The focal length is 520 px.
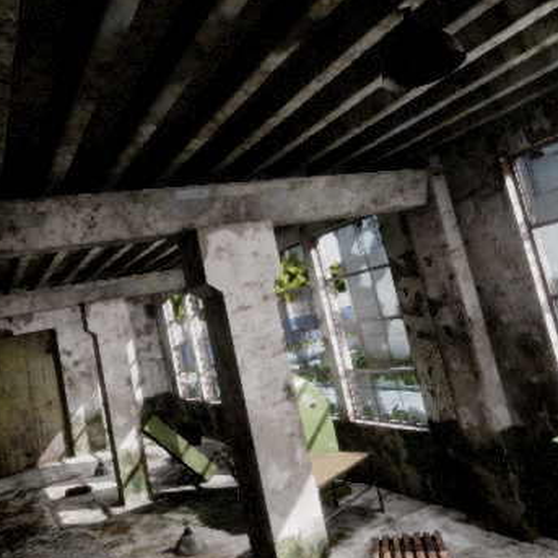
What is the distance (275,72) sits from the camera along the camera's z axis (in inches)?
144

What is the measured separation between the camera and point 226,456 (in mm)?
11651

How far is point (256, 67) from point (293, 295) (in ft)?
172

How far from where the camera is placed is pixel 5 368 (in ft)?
48.0

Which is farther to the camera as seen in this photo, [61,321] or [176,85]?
[61,321]

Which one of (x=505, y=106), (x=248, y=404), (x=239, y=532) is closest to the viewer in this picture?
(x=248, y=404)

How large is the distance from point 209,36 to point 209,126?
4.09ft

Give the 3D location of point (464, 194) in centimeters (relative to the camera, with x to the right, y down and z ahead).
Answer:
(215, -102, 650)

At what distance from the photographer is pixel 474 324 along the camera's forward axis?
255 inches

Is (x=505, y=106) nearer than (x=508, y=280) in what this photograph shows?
Yes

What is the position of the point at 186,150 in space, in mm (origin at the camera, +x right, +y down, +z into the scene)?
(-803, -1097, 4315)

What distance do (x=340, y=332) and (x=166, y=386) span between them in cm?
930

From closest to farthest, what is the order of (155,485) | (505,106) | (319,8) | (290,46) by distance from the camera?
(319,8) < (290,46) < (505,106) < (155,485)

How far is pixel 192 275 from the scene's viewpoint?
508 centimetres

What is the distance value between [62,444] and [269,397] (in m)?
12.7

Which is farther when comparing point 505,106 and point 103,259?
point 103,259

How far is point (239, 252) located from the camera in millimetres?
5045

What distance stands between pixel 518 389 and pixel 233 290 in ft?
11.7

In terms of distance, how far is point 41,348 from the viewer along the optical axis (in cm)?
1524

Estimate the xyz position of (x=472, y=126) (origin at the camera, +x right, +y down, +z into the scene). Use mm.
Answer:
(1982, -1614, 5710)

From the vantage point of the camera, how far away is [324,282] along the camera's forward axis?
922cm

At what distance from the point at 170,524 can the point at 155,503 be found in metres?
1.30

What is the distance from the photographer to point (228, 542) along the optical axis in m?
7.49
